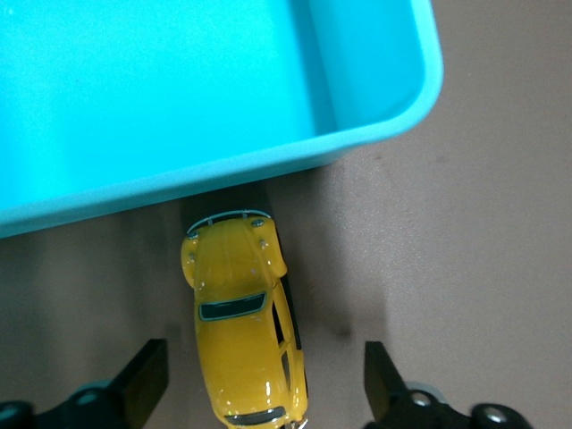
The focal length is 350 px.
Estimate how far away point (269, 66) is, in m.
0.17
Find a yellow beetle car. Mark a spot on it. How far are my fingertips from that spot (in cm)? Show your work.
Where the fingertips would meet: pixel (267, 349), depth ≈ 16.4 cm
Yellow beetle car: pixel (251, 355), depth ≈ 13.9 cm
Forward = object depth - fingertip depth = 13.9 - 16.4 = -2.5 cm
Right of the fingertips ≈ -0.5 cm
Down from the fingertips ≈ -0.7 cm
Total distance = sqrt(forward^2 + right^2 + down^2) = sqrt((-2.5)^2 + (-0.5)^2 + (-0.7)^2) = 2.6 cm
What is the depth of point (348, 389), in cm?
17.8
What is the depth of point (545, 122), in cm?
17.0
